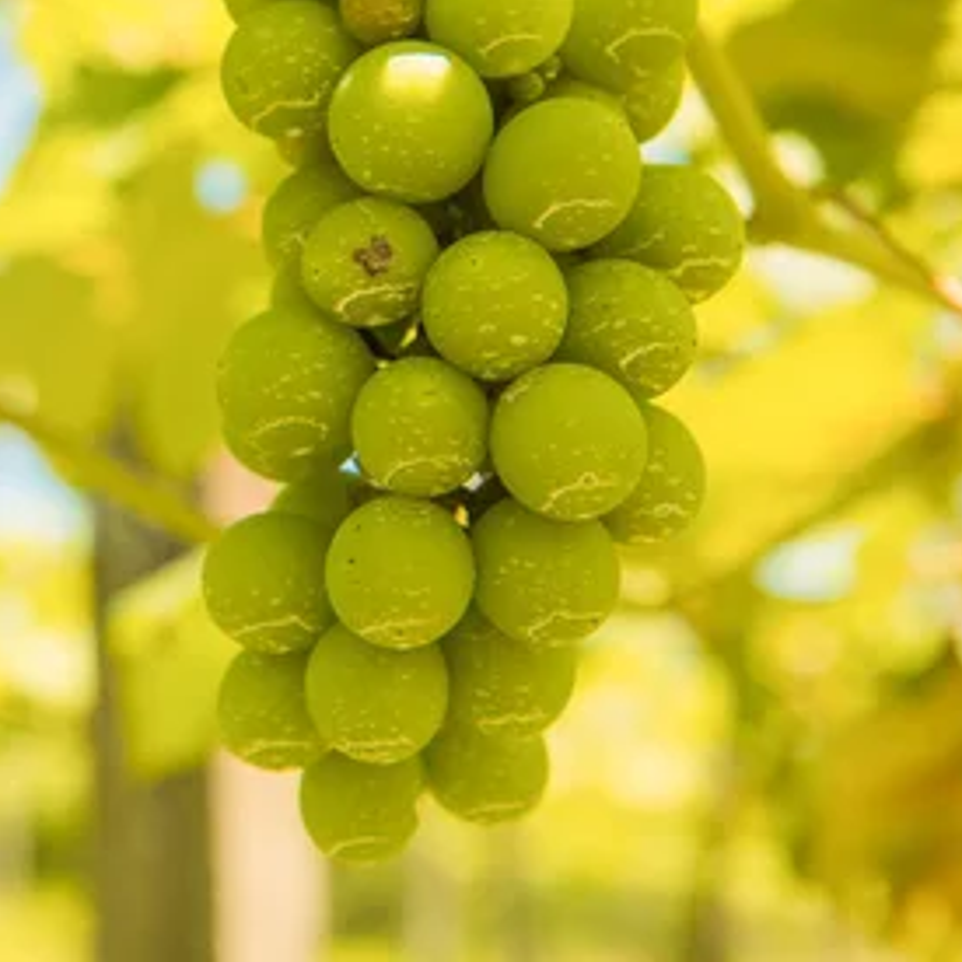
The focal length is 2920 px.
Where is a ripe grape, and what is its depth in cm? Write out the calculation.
Position in the image: (411, 120)
Opposite edges: (330, 96), (487, 148)
Size in the image = sqrt((487 - 330)**2 + (148 - 96)**2) = 165 px
Physical size ~ 1.8 cm
Depth = focal length * physical size / size in the image = 2920 * 1.8 / 165 = 31.9 cm
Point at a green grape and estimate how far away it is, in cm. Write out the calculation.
Position in the image: (292, 393)
Opposite edges: (271, 477), (306, 313)
Size in the image = sqrt((306 - 271)**2 + (477 - 313)**2) = 168 px
Physical size ~ 1.8 cm
Depth = focal length * physical size / size in the image = 2920 * 1.8 / 168 = 31.3 cm
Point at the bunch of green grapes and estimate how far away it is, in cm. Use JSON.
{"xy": [442, 239], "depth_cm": 32.8}
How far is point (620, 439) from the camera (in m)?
0.304
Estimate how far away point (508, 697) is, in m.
0.317
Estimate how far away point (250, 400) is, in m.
0.321
